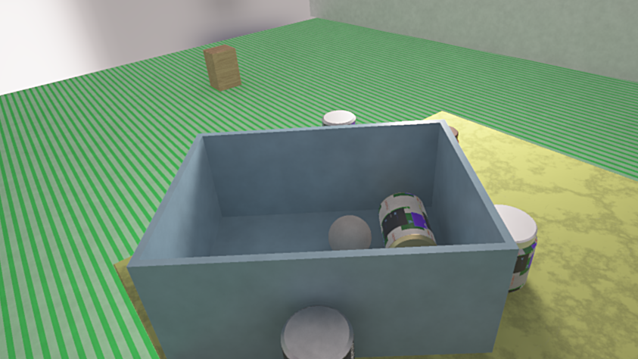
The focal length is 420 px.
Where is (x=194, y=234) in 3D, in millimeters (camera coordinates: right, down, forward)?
(-183, 80, 613)

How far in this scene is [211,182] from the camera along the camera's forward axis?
28.05 inches

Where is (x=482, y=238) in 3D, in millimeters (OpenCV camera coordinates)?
(193, 69, 494)

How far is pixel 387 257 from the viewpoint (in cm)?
42.5

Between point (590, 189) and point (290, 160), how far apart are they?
0.553 meters

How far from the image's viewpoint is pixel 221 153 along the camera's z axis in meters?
0.693

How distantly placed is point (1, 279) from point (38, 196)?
2.277ft

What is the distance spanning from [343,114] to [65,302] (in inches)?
62.97

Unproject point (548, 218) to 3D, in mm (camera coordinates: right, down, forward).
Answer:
(388, 66, 709)

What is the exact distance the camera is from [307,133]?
2.205 ft

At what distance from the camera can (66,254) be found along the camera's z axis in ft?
6.643

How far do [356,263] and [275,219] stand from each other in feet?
1.124

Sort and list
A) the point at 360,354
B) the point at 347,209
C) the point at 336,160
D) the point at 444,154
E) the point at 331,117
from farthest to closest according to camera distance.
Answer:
the point at 331,117 > the point at 347,209 > the point at 336,160 > the point at 444,154 > the point at 360,354

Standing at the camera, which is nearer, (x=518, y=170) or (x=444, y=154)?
(x=444, y=154)

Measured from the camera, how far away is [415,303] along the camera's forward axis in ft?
1.518

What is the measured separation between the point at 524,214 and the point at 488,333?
0.177m

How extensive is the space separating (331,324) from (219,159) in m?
0.372

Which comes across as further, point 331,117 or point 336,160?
point 331,117

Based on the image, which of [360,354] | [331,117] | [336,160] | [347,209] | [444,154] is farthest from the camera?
[331,117]

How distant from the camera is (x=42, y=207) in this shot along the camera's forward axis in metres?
2.375

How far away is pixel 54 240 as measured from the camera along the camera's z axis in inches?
83.37

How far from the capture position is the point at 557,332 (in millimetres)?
527

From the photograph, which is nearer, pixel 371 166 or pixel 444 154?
pixel 444 154
